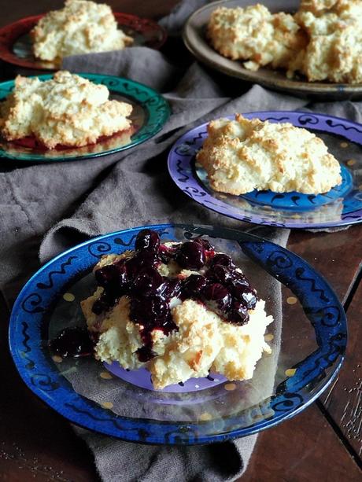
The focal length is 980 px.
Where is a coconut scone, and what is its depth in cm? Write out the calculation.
Location: (175, 313)
Edge pixels: (95, 292), (264, 333)
Size in pixels = sqrt((264 - 95)**2 + (333 - 292)**2) = 174 px
True size ~ 9.5 cm
Depth = focal length * true size / size in pixels = 980 * 9.5 / 174 = 53.5 cm
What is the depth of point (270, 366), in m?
0.543
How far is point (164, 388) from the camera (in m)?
0.532
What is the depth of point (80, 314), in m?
0.580
